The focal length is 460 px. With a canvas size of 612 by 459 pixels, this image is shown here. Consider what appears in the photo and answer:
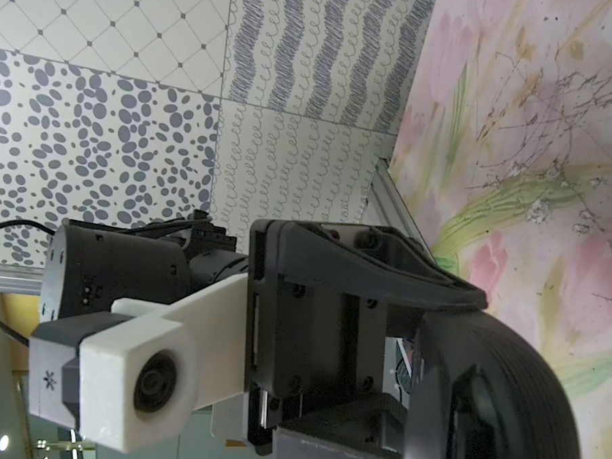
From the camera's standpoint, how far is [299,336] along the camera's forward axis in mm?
204

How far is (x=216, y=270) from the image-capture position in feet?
0.90

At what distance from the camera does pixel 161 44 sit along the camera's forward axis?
644 mm

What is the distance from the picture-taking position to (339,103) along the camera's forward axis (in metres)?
0.70

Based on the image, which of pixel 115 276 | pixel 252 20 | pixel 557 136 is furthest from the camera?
pixel 252 20

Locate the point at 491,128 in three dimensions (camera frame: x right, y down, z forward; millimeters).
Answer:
(179, -90, 428)

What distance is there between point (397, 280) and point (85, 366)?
0.10 m

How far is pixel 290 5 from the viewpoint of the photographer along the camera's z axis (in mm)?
635

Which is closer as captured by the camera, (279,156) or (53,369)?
(53,369)

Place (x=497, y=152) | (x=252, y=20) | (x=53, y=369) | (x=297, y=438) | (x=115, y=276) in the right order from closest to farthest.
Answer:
(x=53, y=369) < (x=297, y=438) < (x=115, y=276) < (x=497, y=152) < (x=252, y=20)

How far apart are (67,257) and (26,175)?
0.58 metres

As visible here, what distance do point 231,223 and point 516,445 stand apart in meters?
0.72

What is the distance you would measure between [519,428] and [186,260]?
0.23 meters

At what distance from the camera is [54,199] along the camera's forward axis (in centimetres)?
73.7

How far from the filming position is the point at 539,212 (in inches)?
13.48

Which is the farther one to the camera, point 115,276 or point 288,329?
point 115,276

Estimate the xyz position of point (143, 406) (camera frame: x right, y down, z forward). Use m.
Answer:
(-0.050, 0.052, 0.147)

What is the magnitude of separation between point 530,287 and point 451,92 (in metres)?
0.26

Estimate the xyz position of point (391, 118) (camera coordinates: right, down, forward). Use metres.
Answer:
(0.137, -0.161, 0.723)

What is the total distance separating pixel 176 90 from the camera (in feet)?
2.21

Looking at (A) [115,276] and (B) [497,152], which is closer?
(A) [115,276]

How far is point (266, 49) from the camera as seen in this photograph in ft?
2.16

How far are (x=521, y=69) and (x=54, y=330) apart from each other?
39.2 cm
